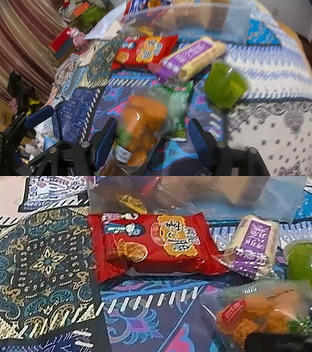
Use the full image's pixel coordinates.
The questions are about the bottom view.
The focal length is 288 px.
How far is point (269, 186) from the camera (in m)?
0.295
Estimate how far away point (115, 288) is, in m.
0.243
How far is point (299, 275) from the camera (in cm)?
23.7
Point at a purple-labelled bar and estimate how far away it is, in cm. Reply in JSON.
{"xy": [252, 245], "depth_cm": 24.3}
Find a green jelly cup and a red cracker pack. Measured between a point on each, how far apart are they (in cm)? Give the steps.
Green jelly cup: pixel (310, 266), depth ≈ 23.3 cm
Red cracker pack: pixel (157, 246), depth ≈ 24.8 cm
Difference across the image ≈ 13.8 cm
Depth difference = 24.8 - 23.3 = 1.5 cm
Straight-line distance = sqrt(difference across the image^2 + depth difference^2) = sqrt(13.8^2 + 1.5^2) = 13.9 cm
